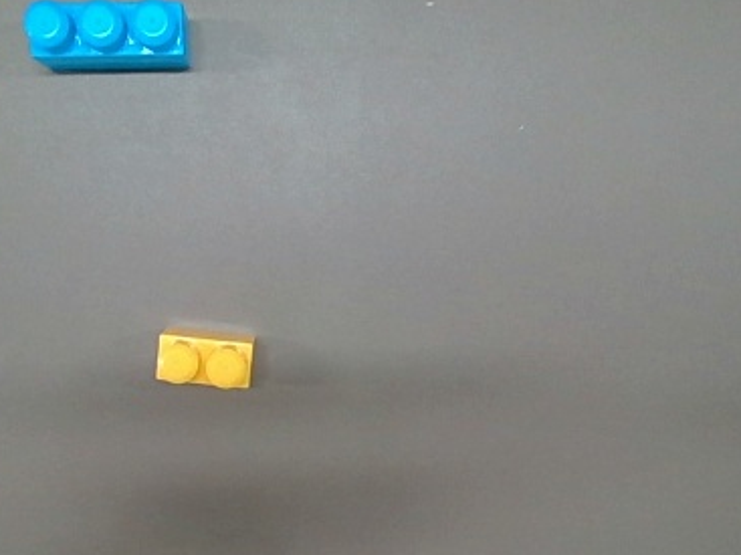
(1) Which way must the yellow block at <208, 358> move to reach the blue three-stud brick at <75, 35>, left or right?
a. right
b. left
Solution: b
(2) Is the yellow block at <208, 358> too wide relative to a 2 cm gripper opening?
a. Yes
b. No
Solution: a
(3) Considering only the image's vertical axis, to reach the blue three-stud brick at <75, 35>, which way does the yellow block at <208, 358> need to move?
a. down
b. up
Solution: b
